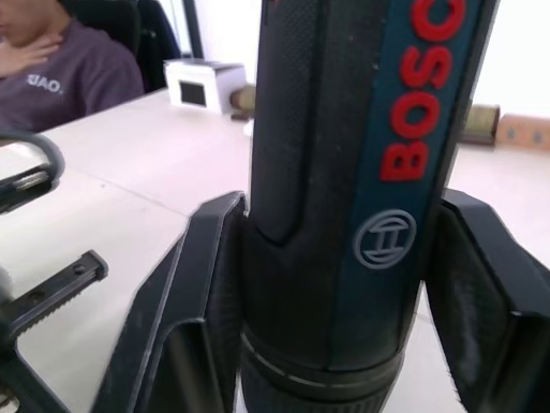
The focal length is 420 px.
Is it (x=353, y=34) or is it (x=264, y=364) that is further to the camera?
(x=264, y=364)

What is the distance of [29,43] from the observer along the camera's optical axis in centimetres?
92.6

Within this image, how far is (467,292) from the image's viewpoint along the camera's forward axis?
6.7cm

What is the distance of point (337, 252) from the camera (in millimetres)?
68

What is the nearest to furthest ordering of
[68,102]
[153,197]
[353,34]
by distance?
[353,34] → [153,197] → [68,102]

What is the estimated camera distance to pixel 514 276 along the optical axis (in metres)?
0.062

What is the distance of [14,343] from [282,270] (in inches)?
5.41

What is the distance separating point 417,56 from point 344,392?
6.3cm

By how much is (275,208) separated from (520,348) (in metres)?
0.041

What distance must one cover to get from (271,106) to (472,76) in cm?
3.0

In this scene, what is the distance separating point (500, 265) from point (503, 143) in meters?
0.508

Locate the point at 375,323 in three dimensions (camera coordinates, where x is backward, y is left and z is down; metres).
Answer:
(-0.078, -0.018, 0.021)

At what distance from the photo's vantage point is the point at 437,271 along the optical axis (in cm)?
7.9

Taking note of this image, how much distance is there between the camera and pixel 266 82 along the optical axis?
0.216 ft

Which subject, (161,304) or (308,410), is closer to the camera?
(161,304)

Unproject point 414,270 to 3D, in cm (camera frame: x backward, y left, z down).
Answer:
(-7.5, -2.5, 1.1)

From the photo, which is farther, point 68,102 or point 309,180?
point 68,102

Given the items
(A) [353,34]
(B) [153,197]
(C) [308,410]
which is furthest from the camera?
(B) [153,197]

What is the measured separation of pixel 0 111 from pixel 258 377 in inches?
42.26

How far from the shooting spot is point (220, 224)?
0.078 metres

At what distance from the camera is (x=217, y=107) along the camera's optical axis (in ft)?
2.344

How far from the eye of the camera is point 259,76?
0.223 ft

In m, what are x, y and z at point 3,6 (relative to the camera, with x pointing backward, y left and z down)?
(-0.840, 0.545, -0.400)
